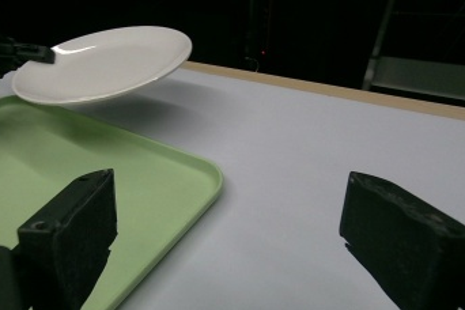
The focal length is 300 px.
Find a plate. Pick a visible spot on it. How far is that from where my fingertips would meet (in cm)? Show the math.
Where the fingertips would meet: at (222, 180), depth ≈ 11.2 cm
Plate: at (110, 61), depth ≈ 37.3 cm
Forward = object depth - fingertip depth = 37.3 - 11.2 = 26.1 cm
Right of the fingertips ≈ -12.1 cm
Down from the fingertips ≈ -13.4 cm
Straight-line distance = √(forward² + right² + down²) = √(26.1² + (-12.1)² + (-13.4)²) = 31.7 cm
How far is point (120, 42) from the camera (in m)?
0.402
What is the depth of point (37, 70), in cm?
36.0
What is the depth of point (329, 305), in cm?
18.1
